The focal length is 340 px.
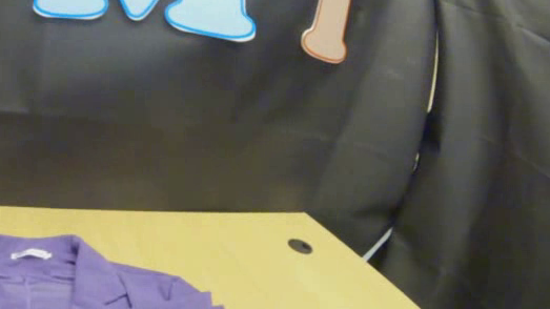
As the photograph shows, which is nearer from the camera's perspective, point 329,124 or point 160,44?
point 160,44

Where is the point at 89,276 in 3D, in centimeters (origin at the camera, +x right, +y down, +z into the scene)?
(-21.9, 17.6, 34.4)

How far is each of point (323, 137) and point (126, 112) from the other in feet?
1.559

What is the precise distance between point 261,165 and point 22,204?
51.2 cm

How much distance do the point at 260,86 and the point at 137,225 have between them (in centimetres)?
39.7

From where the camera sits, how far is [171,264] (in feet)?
1.555

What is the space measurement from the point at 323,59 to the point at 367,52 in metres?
0.168

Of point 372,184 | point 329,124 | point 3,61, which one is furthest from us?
point 372,184

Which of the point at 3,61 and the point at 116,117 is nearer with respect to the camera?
the point at 3,61

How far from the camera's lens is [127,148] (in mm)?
568

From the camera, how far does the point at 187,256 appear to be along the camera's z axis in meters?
0.511

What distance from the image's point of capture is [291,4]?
673mm

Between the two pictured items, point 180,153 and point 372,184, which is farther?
point 372,184

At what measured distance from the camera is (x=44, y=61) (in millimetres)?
425

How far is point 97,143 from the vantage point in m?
0.530

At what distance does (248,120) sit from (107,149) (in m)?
0.294

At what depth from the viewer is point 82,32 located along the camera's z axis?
44.9 cm

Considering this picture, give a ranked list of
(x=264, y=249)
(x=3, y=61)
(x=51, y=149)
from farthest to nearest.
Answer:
(x=264, y=249), (x=51, y=149), (x=3, y=61)

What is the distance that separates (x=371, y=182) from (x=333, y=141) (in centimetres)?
22.0

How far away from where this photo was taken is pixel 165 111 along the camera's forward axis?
587 mm

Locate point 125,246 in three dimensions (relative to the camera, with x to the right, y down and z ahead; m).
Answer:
(-0.231, 0.168, 0.477)

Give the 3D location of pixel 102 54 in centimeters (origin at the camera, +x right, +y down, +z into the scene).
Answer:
(-26.6, -19.8, 48.2)

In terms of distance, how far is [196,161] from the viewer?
2.172ft
